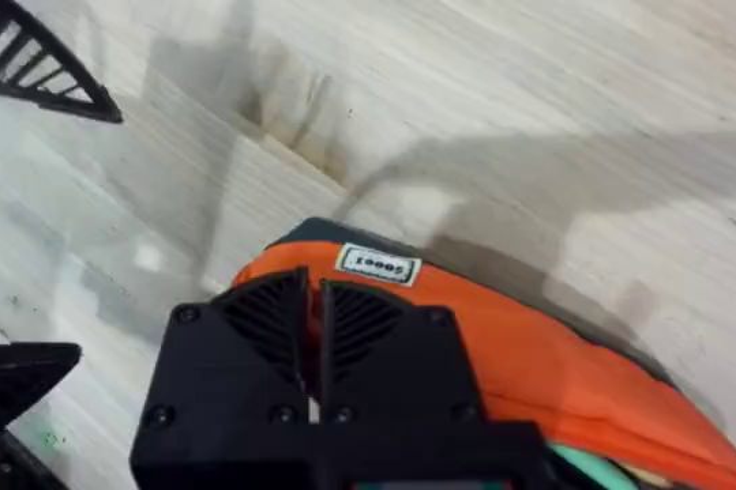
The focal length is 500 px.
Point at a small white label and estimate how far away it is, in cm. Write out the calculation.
Location: (361, 260)
Edge pixels: (339, 255), (417, 273)
Size in pixels = √((417 − 339)² + (273 − 255)²) = 80 px
True size ≈ 3.6 cm
Depth = focal length × true size / size in pixels = 500 × 3.6 / 80 = 22.5 cm
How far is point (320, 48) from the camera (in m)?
0.273
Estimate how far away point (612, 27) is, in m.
0.233
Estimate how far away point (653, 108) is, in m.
0.232
